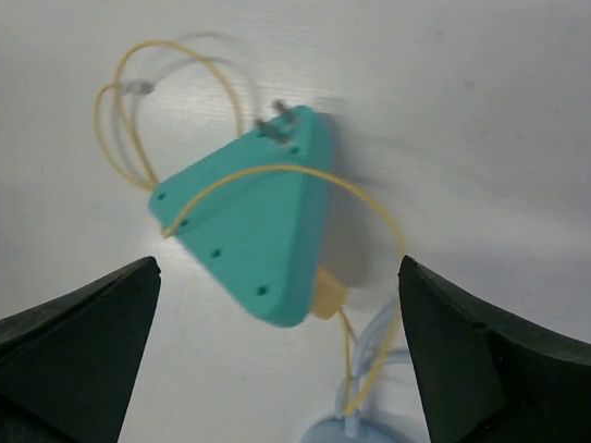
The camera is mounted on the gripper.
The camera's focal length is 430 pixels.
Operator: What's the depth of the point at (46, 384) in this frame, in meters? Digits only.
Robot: 0.083
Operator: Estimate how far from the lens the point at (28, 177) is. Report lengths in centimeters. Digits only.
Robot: 37.2
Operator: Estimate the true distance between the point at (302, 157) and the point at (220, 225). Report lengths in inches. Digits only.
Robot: 2.5
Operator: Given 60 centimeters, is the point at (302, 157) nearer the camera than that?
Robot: Yes.
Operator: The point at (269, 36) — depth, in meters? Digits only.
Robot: 0.293
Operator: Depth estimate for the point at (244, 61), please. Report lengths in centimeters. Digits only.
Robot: 30.1
